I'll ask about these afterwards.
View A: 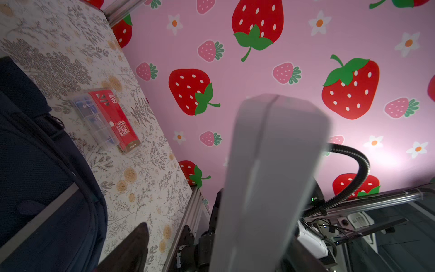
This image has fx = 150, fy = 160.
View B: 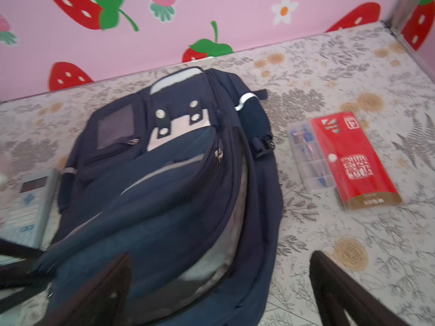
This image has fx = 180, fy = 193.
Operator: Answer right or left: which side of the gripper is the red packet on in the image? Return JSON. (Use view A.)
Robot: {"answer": "left"}
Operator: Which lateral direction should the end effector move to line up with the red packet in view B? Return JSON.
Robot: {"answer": "right"}
